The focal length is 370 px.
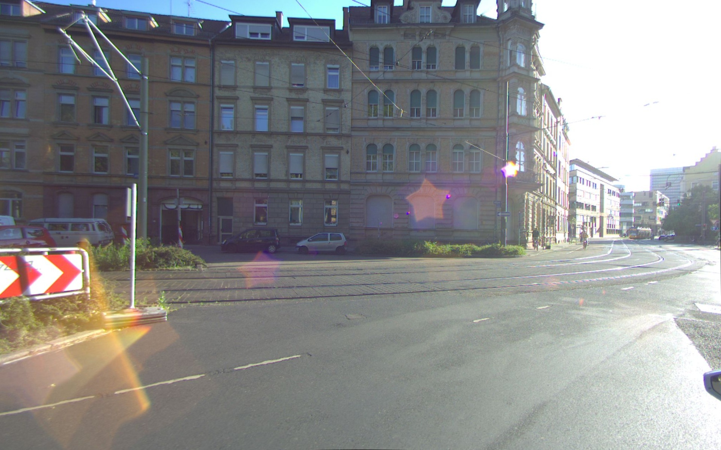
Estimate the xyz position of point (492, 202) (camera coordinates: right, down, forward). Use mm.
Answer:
(10237, -1942, 29173)

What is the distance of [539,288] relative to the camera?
886 centimetres

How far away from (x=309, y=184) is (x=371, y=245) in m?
8.75

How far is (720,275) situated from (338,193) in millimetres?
22645

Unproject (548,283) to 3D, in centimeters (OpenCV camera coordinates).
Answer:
(489, 142, 979)

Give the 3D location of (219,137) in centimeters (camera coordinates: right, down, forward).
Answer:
(-1139, -689, 2922)

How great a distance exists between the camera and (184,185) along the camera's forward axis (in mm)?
28746

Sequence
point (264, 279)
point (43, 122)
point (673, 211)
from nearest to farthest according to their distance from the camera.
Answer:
point (264, 279) < point (43, 122) < point (673, 211)

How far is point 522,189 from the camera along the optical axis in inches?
1195

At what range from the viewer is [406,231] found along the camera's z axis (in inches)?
1164

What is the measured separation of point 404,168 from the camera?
97.0ft

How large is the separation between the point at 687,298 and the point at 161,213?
104 ft

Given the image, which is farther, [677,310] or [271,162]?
[271,162]

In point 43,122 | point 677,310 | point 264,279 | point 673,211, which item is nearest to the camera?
point 677,310

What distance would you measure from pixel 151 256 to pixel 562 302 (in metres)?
12.1

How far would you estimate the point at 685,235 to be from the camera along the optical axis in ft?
243

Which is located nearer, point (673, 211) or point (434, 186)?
point (434, 186)

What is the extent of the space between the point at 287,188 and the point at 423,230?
37.0 feet

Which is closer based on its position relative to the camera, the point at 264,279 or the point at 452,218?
the point at 264,279

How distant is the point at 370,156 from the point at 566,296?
23.5m

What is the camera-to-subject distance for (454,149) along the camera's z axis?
29.9m

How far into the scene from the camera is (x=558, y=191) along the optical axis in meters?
50.2

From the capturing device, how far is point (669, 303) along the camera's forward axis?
744 centimetres
